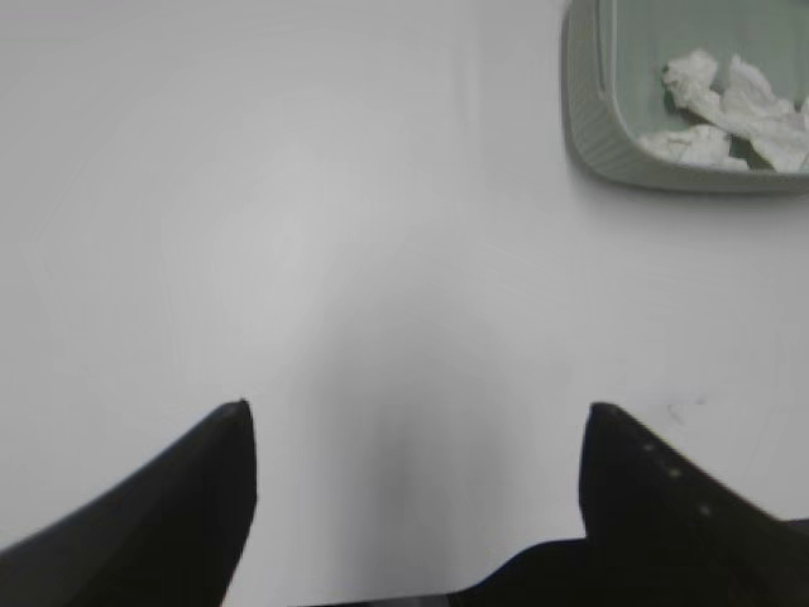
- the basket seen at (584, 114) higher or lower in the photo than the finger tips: higher
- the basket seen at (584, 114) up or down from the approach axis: up
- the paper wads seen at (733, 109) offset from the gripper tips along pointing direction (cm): 28.8
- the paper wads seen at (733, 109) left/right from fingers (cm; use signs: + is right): 19.1
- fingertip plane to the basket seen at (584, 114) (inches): 10.5
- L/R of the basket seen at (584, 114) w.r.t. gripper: right
